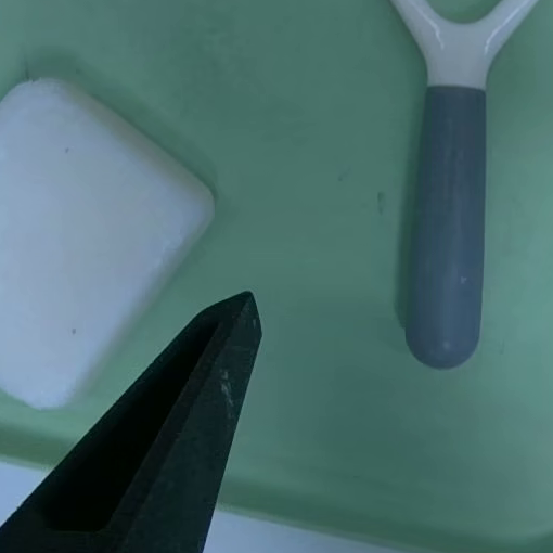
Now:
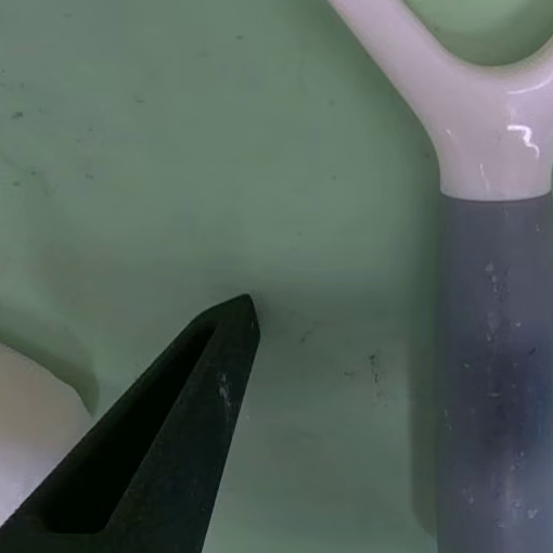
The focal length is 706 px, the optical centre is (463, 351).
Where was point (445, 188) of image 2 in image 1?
[429, 83]
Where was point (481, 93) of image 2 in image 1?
[450, 32]
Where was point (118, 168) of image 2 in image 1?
[257, 65]
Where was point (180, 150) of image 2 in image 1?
[292, 58]
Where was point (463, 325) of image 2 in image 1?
[432, 155]
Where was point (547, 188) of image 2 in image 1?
[483, 87]
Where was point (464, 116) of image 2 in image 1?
[440, 43]
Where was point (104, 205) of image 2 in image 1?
[246, 84]
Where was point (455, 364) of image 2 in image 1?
[426, 179]
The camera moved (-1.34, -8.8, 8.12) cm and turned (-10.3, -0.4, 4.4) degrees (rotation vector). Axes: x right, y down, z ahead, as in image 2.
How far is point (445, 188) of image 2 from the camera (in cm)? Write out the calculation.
In image 1: (429, 83)
Lens distortion: small
Corrected for the turn = (429, 83) rotated by (10.3, 0.4, -4.4) degrees = (404, -71)
Disparity in y = -71 - 188 = -259 px
Pixels from centre = -71 - 351 = -422 px
Depth = (focal length * move down - pixels from centre * move ahead) / disparity = (706 * (-8.8) - (-422) * 8.12) / (-259) = (-6212.8 - (-3426.64)) / (-259) = -2786.16 / (-259) = 10.8 cm
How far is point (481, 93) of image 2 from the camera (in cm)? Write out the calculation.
In image 1: (450, 32)
Lens distortion: small
Corrected for the turn = (450, 32) rotated by (10.3, 0.4, -4.4) degrees = (422, -134)
Disparity in y = -134 - 93 = -227 px
Pixels from centre = -134 - 351 = -485 px
Depth = (focal length * move down - pixels from centre * move ahead) / disparity = (706 * (-8.8) - (-485) * 8.12) / (-227) = (-6212.8 - (-3938.2)) / (-227) = -2274.6 / (-227) = 10.0 cm
